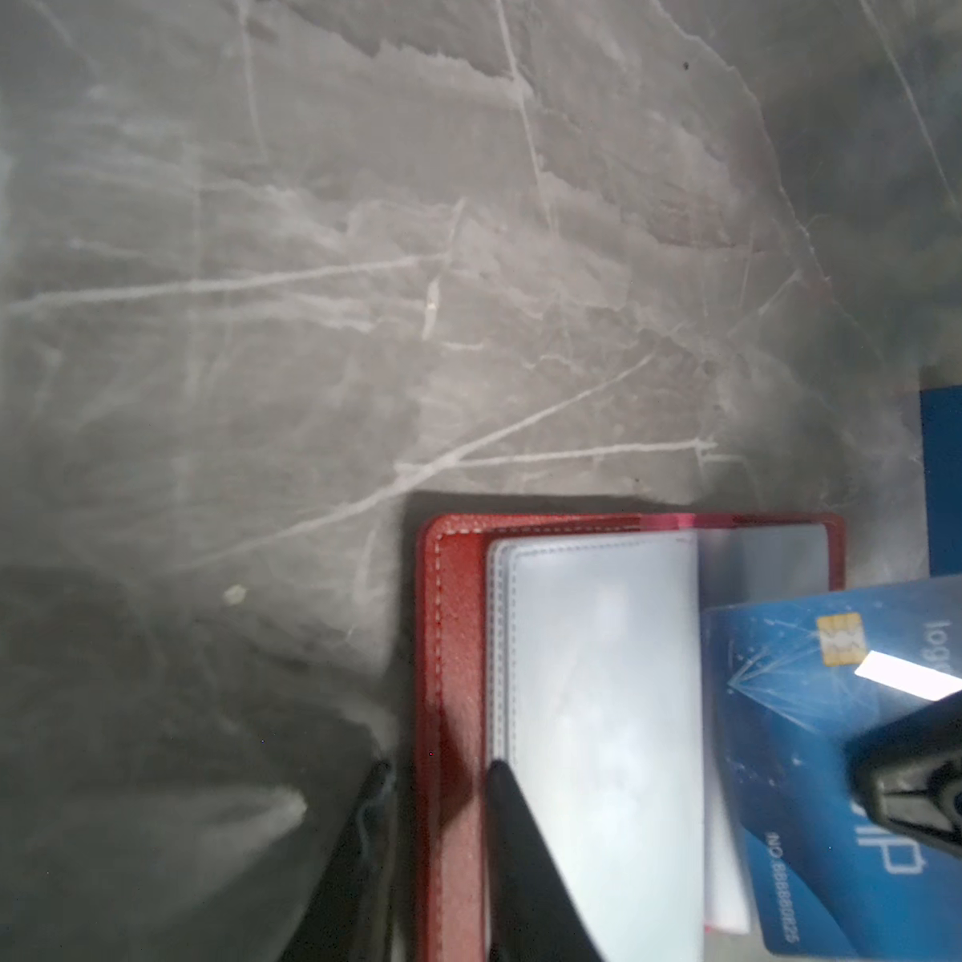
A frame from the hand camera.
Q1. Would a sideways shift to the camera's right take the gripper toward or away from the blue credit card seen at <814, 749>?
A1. Toward.

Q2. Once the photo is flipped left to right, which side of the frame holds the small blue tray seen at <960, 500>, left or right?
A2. Left.

